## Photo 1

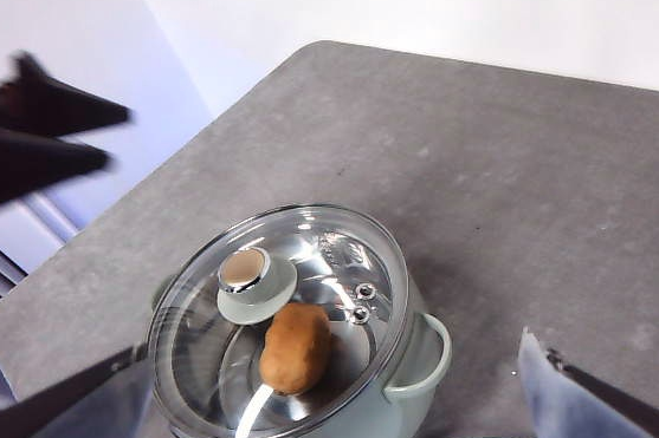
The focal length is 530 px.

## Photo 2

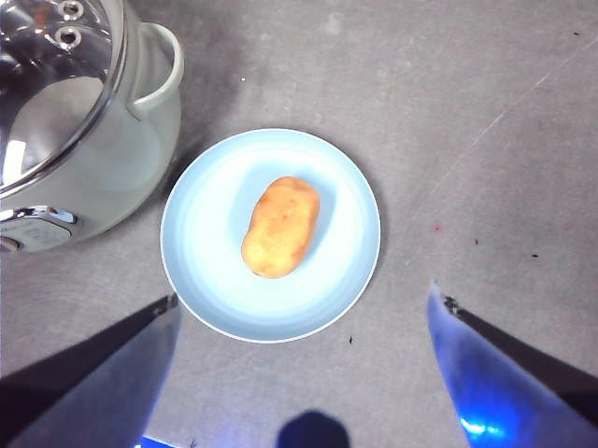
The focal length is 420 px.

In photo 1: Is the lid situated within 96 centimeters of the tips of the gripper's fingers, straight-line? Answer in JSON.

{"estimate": true}

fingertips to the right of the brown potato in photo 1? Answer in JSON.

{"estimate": true}

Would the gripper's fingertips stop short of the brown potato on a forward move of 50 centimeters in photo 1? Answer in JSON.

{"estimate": false}

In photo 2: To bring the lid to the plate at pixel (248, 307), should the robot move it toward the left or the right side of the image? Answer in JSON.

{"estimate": "right"}

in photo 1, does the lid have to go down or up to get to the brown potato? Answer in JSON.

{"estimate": "down"}

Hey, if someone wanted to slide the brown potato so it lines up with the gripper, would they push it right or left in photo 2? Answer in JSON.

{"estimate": "right"}

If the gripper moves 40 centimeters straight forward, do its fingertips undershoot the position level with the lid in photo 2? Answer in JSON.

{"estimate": false}

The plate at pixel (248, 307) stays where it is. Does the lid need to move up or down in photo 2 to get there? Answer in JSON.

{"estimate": "down"}

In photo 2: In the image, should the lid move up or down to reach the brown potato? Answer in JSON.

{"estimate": "down"}

